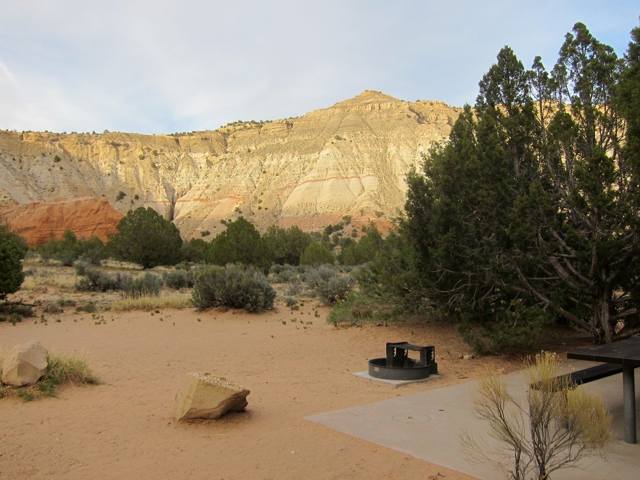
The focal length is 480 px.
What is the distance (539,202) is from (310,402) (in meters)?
5.13

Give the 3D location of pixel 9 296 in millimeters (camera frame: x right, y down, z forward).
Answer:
(-11567, 2124, 18236)

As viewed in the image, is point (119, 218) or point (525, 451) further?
point (119, 218)

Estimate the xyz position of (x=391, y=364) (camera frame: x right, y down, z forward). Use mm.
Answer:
(1231, 2146, 8185)

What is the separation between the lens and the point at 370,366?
26.5 feet

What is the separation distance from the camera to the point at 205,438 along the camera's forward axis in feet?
16.5

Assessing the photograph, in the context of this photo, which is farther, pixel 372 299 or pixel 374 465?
pixel 372 299

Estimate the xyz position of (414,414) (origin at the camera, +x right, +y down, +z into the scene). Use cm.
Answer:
(113, 209, 569)

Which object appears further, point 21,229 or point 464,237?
point 21,229

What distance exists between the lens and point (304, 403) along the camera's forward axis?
21.5ft

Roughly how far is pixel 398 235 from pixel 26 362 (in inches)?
334

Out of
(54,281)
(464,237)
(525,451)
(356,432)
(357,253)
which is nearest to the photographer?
(525,451)

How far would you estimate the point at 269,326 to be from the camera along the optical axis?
14.4 metres

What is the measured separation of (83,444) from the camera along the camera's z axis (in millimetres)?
4891

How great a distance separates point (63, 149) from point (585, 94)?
270 ft

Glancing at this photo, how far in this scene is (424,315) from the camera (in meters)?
12.5

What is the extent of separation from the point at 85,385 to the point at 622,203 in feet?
28.7

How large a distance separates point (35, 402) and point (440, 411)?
205 inches

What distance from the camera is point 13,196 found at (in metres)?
60.1

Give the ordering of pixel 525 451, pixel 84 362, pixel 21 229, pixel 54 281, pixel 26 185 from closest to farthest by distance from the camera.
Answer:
pixel 525 451 < pixel 84 362 < pixel 54 281 < pixel 21 229 < pixel 26 185

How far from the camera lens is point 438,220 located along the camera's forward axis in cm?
930

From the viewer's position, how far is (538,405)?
3345 mm

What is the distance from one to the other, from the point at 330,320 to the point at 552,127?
7933mm
